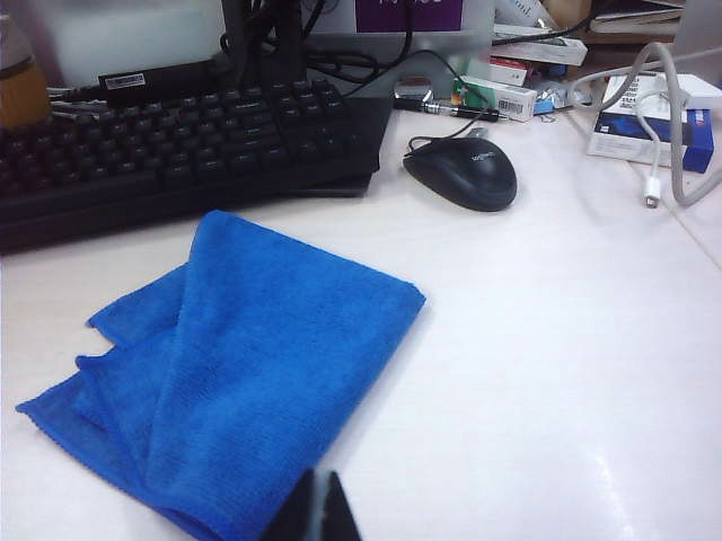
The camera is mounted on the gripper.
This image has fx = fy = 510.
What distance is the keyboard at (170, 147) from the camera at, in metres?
0.403 metres

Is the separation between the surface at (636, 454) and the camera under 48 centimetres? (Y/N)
Y

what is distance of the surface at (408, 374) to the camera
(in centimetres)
27.0 centimetres

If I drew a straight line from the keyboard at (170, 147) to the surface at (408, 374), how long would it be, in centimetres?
26.8 centimetres

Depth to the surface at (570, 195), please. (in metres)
0.412 metres

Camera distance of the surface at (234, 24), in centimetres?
48.2 centimetres

